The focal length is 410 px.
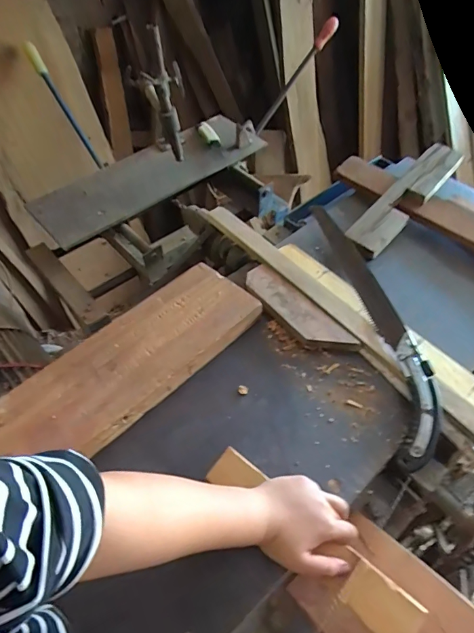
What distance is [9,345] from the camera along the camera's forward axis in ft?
3.057

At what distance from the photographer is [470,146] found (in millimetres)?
1626

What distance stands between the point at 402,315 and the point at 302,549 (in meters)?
0.429

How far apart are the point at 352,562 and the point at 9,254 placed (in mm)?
1310

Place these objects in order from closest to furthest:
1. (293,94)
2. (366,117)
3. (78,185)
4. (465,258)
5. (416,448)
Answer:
(416,448), (465,258), (78,185), (293,94), (366,117)

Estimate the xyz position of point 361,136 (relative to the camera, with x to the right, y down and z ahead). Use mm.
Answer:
(511, -735, 1690)

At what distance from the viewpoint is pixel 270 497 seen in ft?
1.500

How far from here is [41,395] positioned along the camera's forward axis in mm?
571

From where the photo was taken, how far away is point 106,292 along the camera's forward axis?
97.2 cm

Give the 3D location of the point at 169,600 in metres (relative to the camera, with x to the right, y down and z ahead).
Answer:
(-0.078, 0.330, 0.466)

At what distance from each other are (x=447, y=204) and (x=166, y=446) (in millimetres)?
678

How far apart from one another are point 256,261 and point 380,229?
241mm

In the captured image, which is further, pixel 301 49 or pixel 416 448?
pixel 301 49

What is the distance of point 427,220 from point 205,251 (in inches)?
17.29

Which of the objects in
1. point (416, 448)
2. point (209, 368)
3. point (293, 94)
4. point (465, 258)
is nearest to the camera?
point (416, 448)

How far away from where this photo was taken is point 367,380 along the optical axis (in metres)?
0.615

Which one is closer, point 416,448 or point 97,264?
point 416,448

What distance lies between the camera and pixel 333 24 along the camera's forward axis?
3.886 ft

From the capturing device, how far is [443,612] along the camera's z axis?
0.415 m

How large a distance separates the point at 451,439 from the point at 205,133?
956 mm

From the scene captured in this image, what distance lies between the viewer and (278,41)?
1.493m

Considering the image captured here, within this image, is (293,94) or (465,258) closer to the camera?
(465,258)

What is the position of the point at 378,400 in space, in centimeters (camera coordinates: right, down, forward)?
(20.7, 12.4, 59.5)
